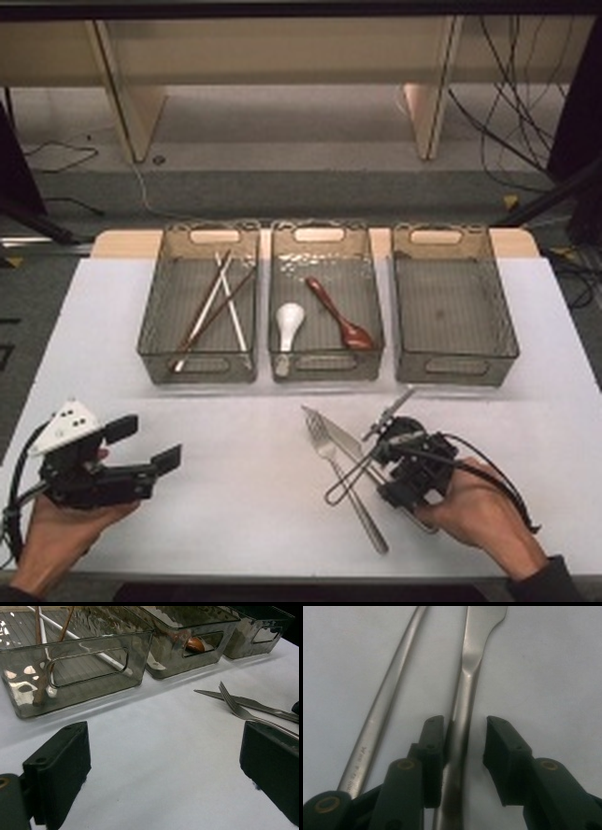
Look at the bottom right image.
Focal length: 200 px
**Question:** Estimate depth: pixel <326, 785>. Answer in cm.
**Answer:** Around 11.1 cm

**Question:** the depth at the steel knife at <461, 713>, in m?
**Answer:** Around 0.111 m

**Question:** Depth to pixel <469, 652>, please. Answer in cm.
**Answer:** Around 11.0 cm

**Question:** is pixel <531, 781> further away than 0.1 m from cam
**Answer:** No

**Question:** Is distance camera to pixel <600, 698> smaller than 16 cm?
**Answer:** Yes

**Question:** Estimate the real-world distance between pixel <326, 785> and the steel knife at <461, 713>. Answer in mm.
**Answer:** Around 86 mm

